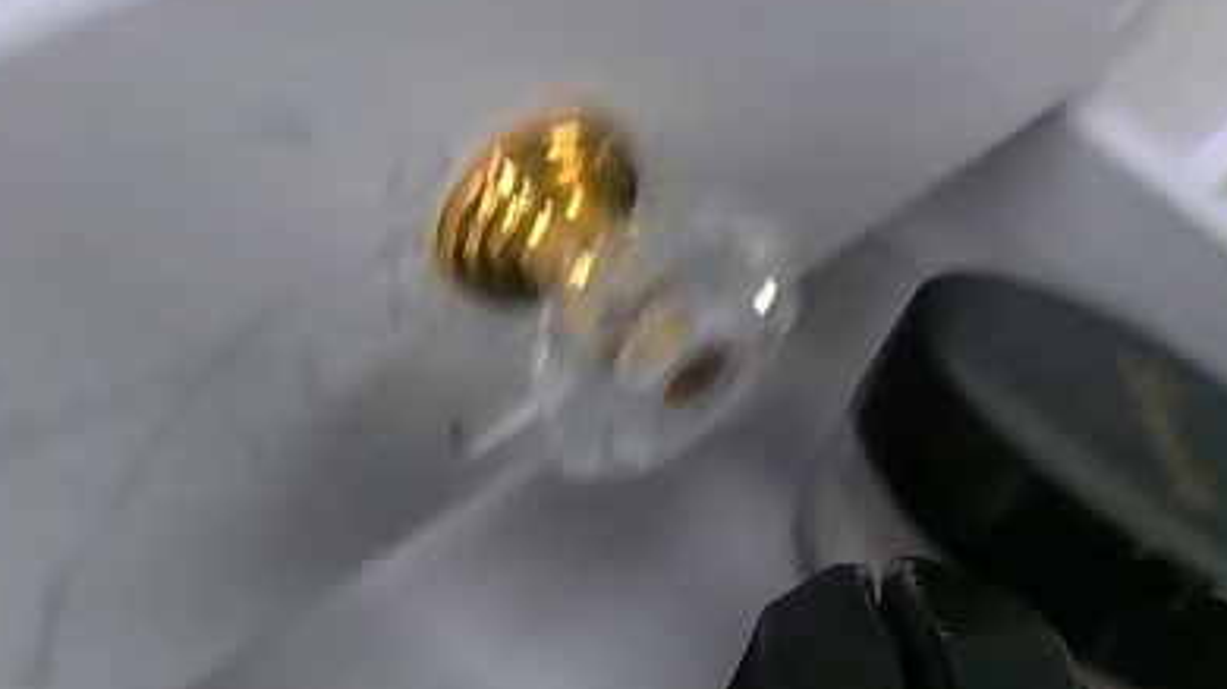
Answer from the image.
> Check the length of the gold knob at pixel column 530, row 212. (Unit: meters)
0.014 meters
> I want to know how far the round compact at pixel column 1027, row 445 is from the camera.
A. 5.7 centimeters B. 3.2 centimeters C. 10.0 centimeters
C
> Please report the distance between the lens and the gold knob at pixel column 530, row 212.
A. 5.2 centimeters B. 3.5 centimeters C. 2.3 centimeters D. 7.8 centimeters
D
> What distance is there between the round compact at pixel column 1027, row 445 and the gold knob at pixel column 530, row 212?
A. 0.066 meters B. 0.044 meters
B
